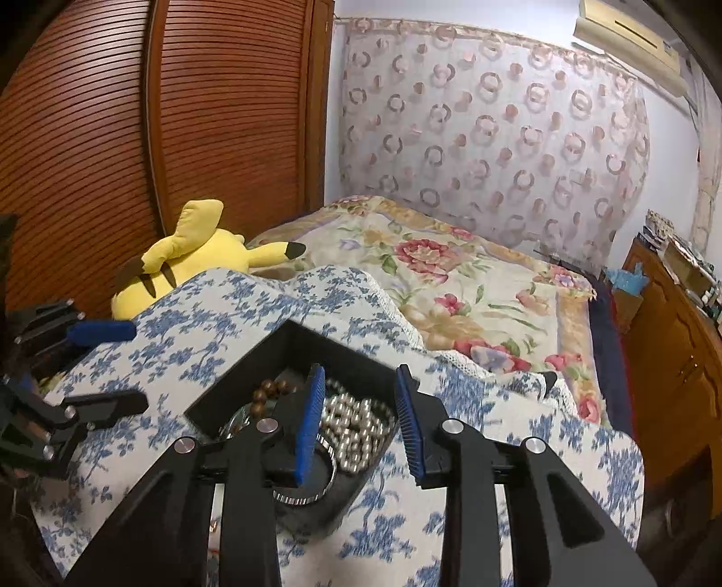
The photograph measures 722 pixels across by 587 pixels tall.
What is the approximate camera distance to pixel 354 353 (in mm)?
219

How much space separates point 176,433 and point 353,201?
4.241 feet

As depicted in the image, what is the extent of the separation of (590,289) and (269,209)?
58.43 inches

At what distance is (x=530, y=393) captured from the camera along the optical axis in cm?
46.0

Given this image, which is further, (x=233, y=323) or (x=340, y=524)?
(x=233, y=323)

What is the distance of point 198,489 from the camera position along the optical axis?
0.053 metres

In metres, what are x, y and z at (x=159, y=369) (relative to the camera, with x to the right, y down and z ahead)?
(-0.227, 0.074, 0.251)

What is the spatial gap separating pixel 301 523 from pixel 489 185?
6.629 feet

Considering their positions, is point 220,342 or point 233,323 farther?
point 233,323

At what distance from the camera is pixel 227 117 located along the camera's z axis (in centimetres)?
72.7

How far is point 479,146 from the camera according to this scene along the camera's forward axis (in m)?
1.533

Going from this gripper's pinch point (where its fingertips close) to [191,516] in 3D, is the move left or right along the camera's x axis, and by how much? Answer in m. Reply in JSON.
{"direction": "left", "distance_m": 0.042}

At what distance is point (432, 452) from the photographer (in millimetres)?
70

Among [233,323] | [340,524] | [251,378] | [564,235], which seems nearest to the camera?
[340,524]

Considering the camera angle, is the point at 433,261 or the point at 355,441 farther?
the point at 433,261

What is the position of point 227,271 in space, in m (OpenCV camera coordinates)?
(-0.209, -0.052, 0.406)

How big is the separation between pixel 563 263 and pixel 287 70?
203.2 centimetres

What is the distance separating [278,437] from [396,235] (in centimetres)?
117.5

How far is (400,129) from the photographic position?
5.622 feet

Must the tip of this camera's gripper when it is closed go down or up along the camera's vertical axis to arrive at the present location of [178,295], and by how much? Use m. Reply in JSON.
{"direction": "up", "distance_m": 0.050}

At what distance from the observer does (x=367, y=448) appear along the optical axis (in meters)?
0.198

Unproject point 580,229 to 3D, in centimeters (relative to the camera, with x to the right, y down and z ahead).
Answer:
(152.7, -51.5, 141.9)

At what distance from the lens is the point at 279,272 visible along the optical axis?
2.591 feet

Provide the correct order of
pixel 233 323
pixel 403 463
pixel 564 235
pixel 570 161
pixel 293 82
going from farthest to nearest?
1. pixel 564 235
2. pixel 570 161
3. pixel 293 82
4. pixel 233 323
5. pixel 403 463

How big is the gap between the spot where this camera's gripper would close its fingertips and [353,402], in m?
0.111

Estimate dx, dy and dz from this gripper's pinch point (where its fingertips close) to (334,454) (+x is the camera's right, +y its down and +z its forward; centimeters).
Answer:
(-2.0, 7.9, 6.4)

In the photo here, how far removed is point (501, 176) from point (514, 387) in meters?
1.634
